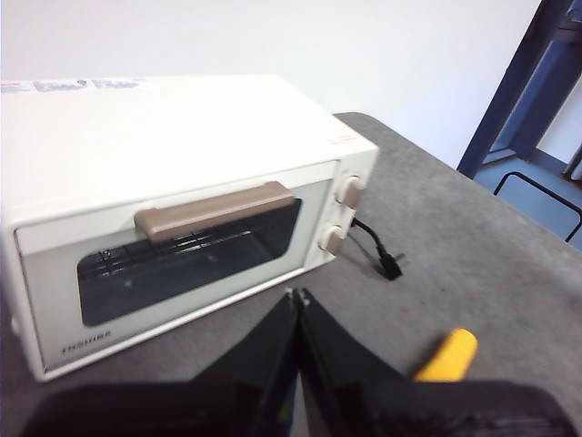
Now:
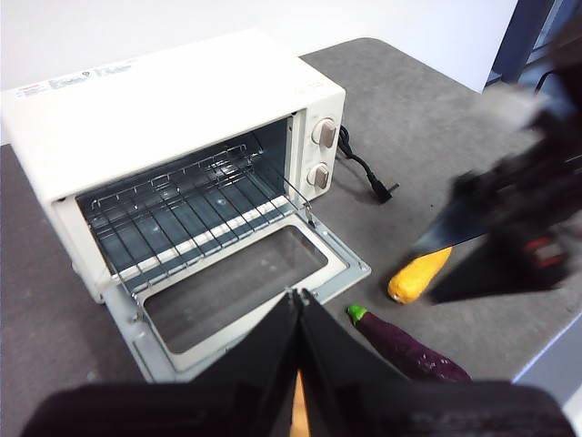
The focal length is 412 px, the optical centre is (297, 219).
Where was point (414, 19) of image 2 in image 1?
[402, 104]
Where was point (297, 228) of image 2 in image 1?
hidden
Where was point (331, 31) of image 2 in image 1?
[328, 101]
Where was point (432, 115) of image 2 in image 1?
[430, 194]
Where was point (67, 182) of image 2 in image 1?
[42, 204]
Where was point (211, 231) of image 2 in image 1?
[200, 293]
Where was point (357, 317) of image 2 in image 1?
hidden
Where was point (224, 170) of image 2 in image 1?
hidden
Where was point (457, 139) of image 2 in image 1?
[458, 222]
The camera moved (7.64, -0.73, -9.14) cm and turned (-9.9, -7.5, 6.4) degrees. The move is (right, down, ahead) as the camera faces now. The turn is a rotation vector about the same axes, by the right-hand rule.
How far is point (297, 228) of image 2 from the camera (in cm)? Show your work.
In image 1: hidden, so can't triangulate
Depth ≈ 57.5 cm
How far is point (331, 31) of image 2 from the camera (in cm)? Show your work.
In image 1: (328, 101)
Lens distortion: small
Corrected for the turn = (328, 101) rotated by (9.9, 7.5, -6.4) degrees = (368, 10)
Disparity in x = 368 - 331 = 37 px
Pixels from centre = 368 - 297 = 71 px
Depth = (focal length · move right - pixels from centre · move ahead) / disparity = (412 · 7.64 - 71 · (-9.14)) / 37 = (3147.68 - (-648.94)) / 37 = 3796.62 / 37 = 102.6 cm
